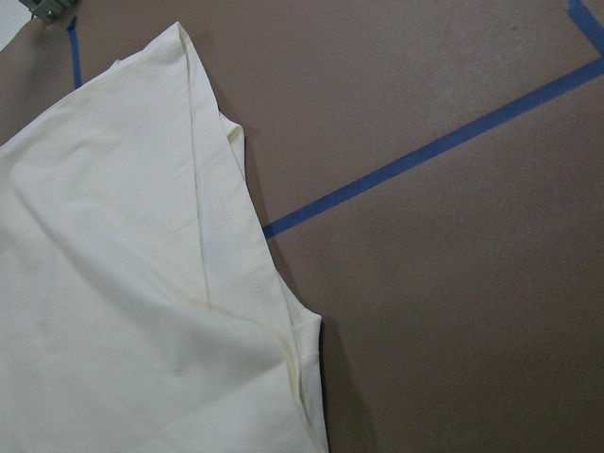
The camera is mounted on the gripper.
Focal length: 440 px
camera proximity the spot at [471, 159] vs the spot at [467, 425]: the spot at [467, 425]
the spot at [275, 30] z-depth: 36.7cm
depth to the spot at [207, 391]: 28.6cm
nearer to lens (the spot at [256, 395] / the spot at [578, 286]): the spot at [578, 286]
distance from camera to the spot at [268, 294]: 29.2cm
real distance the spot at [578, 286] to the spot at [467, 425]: 9.2cm
